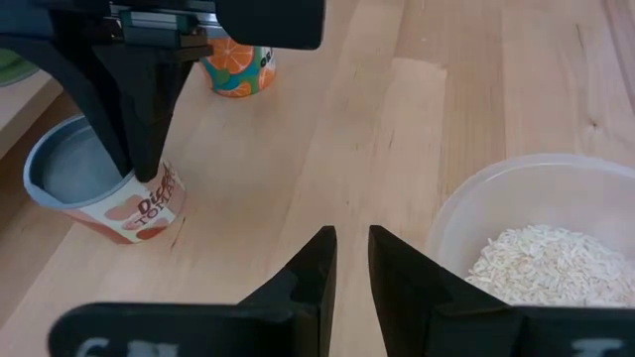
Printing this photo line by line beginning at the top, would the red-and-white label seen at [137, 210] start printing earlier than the orange-labelled can seen at [238, 72]?
Answer:
No.
Reading the objects left to right like words in a sentence, does the red-and-white label seen at [137, 210] come after or before the orange-labelled can seen at [238, 72]?
Answer:
Before.
To have a horizontal scan of the image reach the orange-labelled can seen at [238, 72] only after the red-and-white label seen at [137, 210], should it begin at the left or right edge?
Answer:
Left.
If the gripper ignored the item closer to the image's top edge, which of the orange-labelled can seen at [238, 72] or the red-and-white label seen at [137, 210] would it pick?
Answer:
The red-and-white label.
